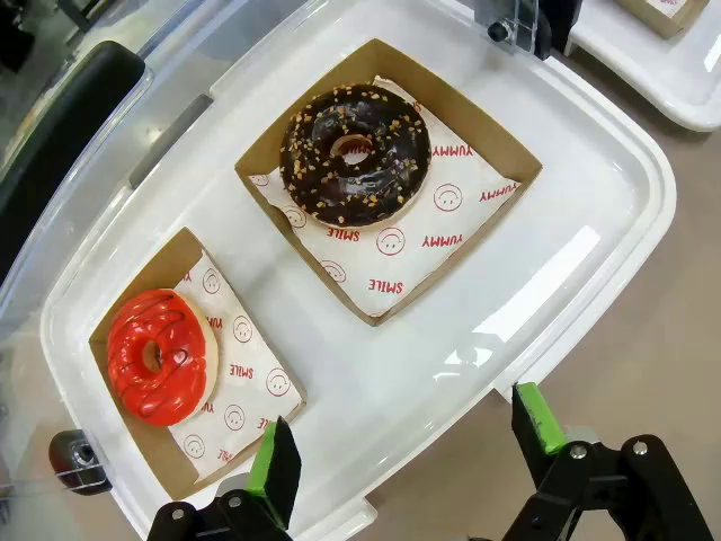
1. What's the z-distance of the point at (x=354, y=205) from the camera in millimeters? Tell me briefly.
Maybe 225 mm.
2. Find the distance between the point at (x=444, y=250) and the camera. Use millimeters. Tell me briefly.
Approximately 240 mm.
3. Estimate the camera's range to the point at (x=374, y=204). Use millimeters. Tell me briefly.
224 mm from the camera.
